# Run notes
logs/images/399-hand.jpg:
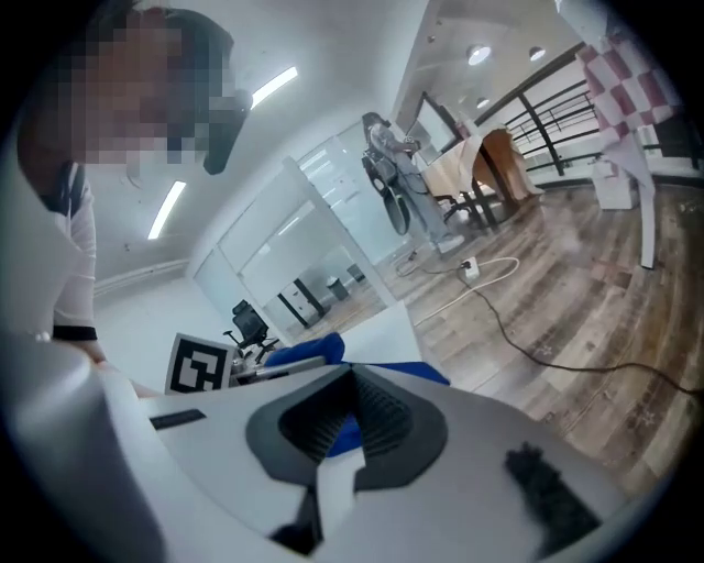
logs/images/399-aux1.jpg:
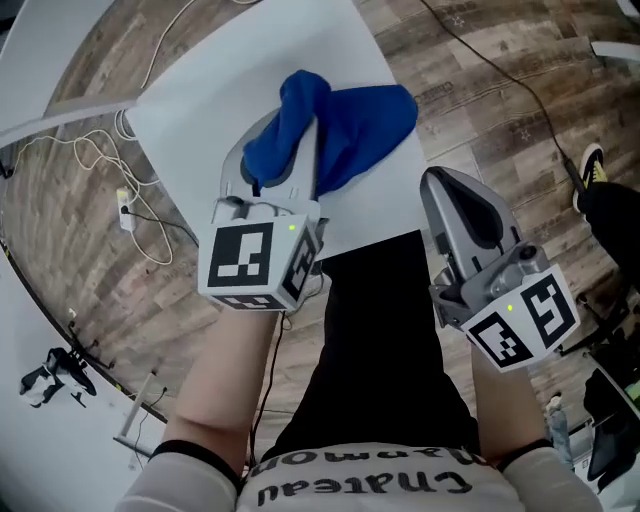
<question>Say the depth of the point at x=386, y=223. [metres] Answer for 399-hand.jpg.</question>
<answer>2.84</answer>
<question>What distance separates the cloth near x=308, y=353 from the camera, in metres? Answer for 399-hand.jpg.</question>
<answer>0.21</answer>
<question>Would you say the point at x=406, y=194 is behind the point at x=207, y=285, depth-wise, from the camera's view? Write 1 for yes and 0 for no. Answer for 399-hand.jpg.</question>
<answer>0</answer>
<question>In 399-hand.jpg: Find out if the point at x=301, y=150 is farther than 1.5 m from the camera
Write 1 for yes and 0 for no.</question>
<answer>1</answer>
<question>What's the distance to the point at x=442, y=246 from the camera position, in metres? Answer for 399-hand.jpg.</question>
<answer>1.45</answer>
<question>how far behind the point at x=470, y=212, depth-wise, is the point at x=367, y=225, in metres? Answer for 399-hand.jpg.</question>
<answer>0.98</answer>
